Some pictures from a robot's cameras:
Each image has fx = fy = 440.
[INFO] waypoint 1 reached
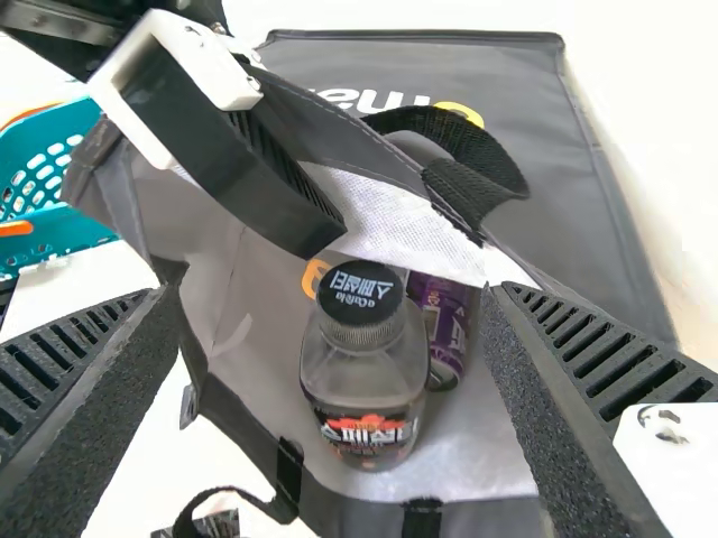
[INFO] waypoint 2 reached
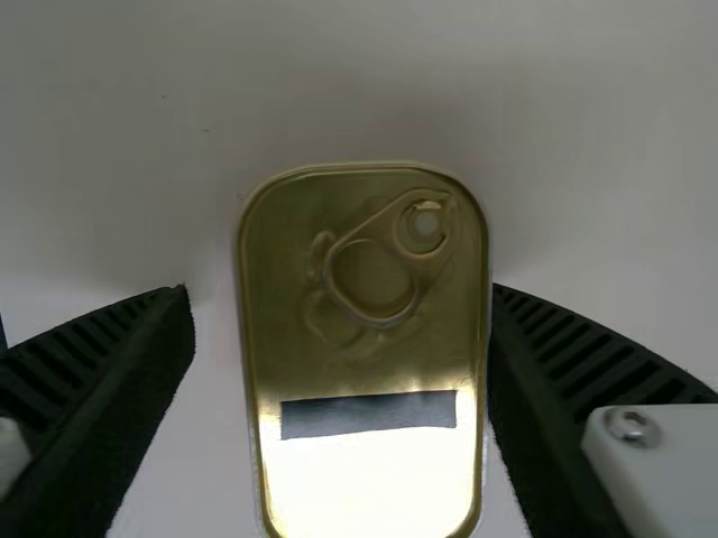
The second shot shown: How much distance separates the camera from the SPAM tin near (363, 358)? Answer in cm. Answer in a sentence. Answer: The depth is 10.3 centimeters.
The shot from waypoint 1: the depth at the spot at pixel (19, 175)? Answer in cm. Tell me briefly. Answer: Estimated at 60.3 centimeters.
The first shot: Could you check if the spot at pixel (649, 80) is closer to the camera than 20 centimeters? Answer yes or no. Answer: no
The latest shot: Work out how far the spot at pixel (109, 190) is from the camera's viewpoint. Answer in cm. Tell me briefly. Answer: Depth: 13.6 centimeters.
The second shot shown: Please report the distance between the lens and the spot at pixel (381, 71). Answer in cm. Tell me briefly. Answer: Somewhere near 13.5 centimeters.
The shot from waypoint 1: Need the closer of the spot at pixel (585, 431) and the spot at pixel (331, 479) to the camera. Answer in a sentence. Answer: The spot at pixel (585, 431) is in front.
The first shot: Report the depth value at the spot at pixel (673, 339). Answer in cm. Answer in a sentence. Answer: I'd say 32.8 centimeters.
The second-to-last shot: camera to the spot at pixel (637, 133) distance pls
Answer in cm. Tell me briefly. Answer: Close to 45.6 centimeters.
